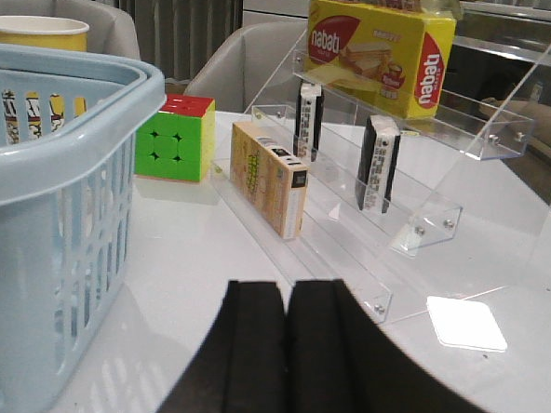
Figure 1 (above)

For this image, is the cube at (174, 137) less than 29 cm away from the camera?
No
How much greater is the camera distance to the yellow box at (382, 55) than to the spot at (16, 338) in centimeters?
19.7 cm
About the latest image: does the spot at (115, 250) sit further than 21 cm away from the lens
Yes
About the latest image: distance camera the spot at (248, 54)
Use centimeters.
105.2 cm
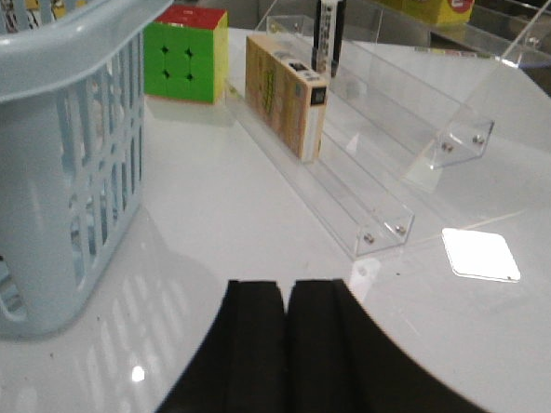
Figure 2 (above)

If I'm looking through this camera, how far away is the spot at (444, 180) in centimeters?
47.2 cm
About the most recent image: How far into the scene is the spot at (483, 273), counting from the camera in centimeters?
36.5 cm
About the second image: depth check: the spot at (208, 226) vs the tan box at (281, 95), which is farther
The tan box at (281, 95)
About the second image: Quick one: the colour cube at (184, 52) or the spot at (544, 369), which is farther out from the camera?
The colour cube at (184, 52)
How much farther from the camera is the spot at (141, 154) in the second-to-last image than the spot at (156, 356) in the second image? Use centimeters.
30.1 cm
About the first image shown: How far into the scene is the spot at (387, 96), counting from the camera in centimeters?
44.4 cm
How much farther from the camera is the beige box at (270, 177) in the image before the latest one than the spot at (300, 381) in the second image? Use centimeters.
41.1 cm
